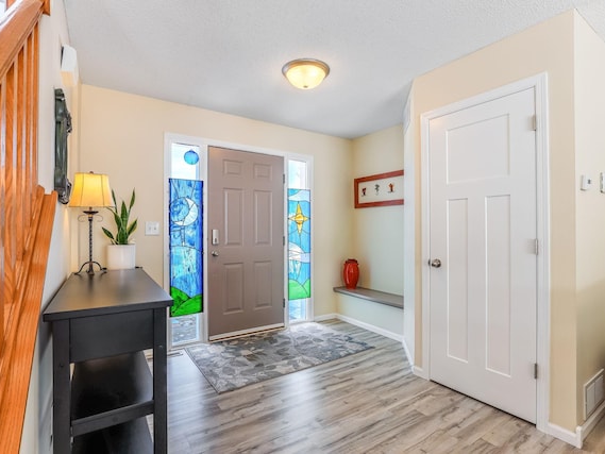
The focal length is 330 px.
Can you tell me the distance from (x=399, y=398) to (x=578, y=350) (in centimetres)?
109

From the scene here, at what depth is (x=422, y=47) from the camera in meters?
2.20

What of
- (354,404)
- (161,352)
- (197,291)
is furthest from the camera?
(197,291)

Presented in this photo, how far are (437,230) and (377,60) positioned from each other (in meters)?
1.29

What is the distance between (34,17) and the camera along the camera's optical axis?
1019 millimetres

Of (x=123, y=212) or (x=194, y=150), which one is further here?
(x=194, y=150)

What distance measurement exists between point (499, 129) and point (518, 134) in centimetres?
12

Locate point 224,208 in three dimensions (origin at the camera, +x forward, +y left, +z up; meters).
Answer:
(3.45, 0.81, 0.19)

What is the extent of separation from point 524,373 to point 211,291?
2630 mm

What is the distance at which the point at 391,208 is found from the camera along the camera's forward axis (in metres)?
3.83

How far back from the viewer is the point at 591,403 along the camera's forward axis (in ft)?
6.47

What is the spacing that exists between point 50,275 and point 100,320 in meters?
0.39

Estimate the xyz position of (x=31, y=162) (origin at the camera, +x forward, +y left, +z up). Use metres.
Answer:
(1.12, 0.92, 0.22)

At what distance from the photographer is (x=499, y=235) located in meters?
2.12

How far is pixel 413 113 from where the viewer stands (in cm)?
267

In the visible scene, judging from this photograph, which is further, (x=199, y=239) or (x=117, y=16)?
(x=199, y=239)

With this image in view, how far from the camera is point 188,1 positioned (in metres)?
1.76

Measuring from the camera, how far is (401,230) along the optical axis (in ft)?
12.2

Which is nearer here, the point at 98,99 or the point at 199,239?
the point at 98,99

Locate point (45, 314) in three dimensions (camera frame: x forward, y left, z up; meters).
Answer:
(1.17, 0.92, -0.31)

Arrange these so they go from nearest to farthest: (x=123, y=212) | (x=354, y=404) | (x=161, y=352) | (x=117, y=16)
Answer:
1. (x=161, y=352)
2. (x=117, y=16)
3. (x=354, y=404)
4. (x=123, y=212)

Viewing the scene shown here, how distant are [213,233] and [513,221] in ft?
8.41

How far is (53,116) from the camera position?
160 cm
